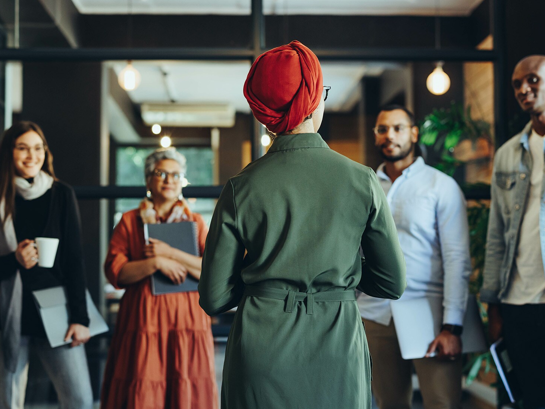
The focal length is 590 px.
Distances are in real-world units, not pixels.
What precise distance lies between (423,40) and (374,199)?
255 centimetres

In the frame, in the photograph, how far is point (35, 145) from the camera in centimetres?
234

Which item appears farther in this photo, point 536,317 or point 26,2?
point 26,2

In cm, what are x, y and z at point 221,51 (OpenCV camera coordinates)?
(-26, -78, 299)

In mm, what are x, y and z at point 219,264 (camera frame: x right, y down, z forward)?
(-114, 131, 1287)

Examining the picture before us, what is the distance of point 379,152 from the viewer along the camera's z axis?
2468mm

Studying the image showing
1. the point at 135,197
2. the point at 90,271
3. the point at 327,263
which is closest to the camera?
the point at 327,263

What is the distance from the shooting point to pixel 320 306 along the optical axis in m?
1.27

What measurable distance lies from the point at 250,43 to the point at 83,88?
4.38 feet

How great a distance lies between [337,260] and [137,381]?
1281mm

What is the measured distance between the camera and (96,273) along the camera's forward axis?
3628 mm

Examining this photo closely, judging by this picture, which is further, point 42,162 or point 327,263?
point 42,162

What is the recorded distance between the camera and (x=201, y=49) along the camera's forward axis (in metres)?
3.02

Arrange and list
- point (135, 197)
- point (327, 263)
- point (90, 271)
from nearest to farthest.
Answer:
point (327, 263)
point (135, 197)
point (90, 271)

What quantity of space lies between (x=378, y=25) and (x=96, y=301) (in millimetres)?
2391

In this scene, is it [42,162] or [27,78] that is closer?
[42,162]

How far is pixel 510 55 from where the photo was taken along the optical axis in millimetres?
2936

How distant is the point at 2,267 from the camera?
7.43 feet

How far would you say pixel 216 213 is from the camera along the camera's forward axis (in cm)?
129

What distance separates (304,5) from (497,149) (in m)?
1.48

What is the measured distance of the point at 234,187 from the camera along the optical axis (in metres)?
1.27

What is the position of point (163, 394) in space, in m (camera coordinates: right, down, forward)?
(-0.41, 0.72, 2.23)

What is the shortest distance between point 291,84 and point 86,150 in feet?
9.08
